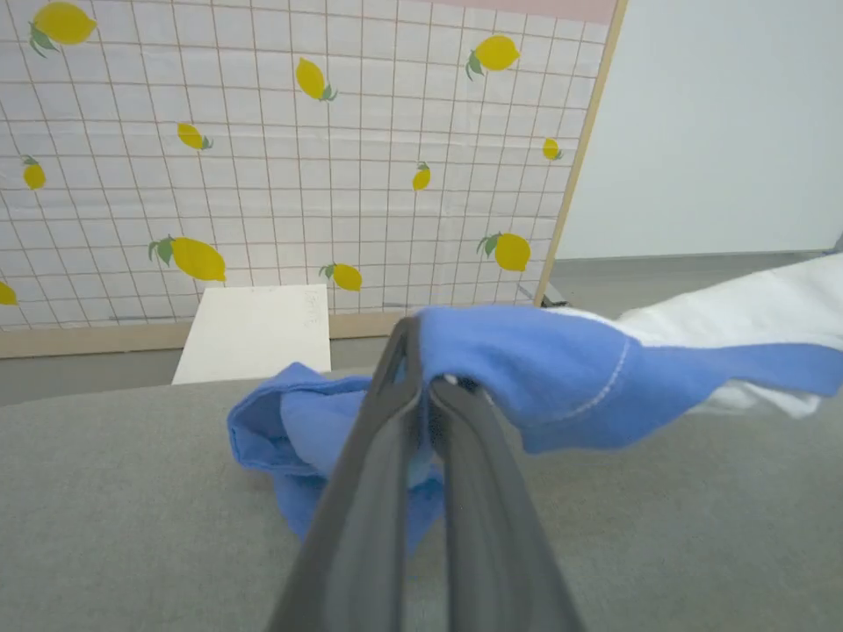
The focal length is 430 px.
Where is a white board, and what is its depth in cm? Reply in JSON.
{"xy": [260, 326], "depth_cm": 72.6}
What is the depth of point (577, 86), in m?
0.719
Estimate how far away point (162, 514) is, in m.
0.237
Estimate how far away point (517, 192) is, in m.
0.809
